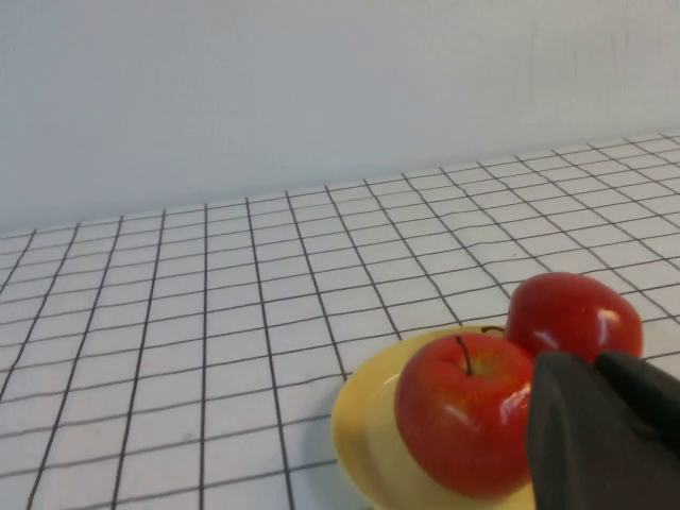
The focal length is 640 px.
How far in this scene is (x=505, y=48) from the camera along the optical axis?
77.1 centimetres

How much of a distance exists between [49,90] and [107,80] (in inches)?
2.47

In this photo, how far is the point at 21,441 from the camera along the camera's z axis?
0.422m

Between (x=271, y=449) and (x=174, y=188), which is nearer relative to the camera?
(x=271, y=449)

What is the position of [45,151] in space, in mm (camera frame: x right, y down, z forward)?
(-326, -125, 725)

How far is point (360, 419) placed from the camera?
393mm

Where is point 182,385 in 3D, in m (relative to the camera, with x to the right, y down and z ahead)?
(-0.109, 0.087, 0.456)

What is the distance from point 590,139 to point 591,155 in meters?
0.086

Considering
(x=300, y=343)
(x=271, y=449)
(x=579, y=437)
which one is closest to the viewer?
(x=579, y=437)

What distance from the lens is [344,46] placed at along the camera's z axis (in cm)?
73.1

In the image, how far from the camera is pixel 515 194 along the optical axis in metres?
0.673

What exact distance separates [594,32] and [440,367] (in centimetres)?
62.8

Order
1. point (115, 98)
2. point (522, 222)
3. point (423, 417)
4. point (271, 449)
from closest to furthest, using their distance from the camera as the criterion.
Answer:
point (423, 417), point (271, 449), point (522, 222), point (115, 98)

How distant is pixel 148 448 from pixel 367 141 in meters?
0.491

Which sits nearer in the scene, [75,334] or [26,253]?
[75,334]

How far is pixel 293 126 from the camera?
0.760 metres

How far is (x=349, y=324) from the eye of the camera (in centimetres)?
49.9

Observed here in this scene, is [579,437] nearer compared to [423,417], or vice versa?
[579,437]

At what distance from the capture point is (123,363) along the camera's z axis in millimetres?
488

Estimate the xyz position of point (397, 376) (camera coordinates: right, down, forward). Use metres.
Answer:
(0.041, 0.075, 0.424)

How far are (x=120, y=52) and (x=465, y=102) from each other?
15.84 inches

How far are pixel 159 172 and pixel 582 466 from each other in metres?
0.732

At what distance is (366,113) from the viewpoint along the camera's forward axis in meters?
0.769
